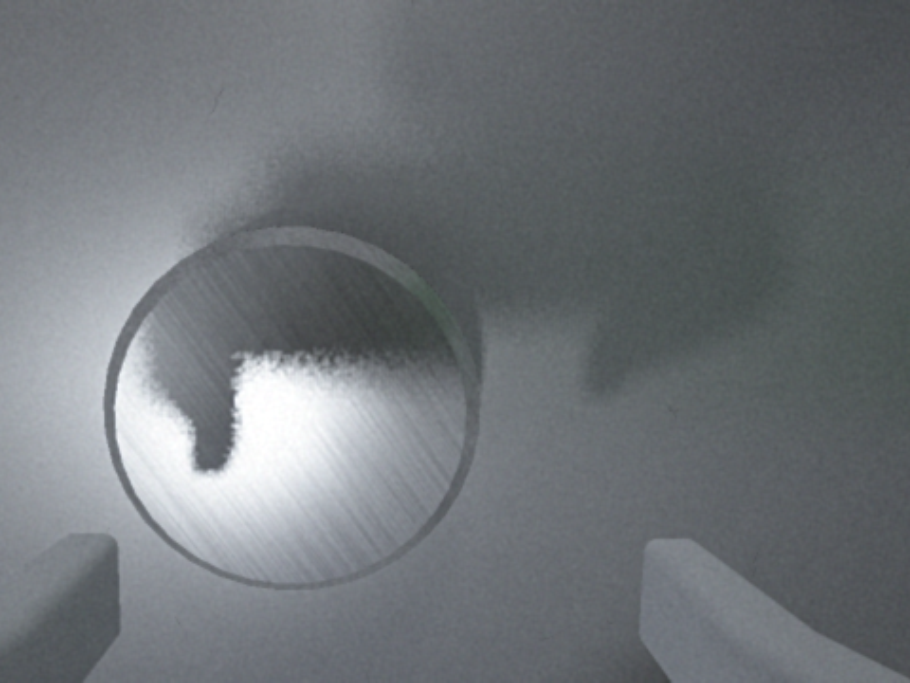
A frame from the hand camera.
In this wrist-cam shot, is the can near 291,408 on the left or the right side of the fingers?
Left, that's it.
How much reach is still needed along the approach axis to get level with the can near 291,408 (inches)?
1.8 in or so.
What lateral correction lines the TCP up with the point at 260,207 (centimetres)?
Maybe 3.2 cm left.
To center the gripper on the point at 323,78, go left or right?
Going by the photo, left.
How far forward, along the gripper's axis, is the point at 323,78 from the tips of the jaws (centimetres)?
That'd be 7.6 cm.
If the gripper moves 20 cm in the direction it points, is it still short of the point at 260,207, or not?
No.
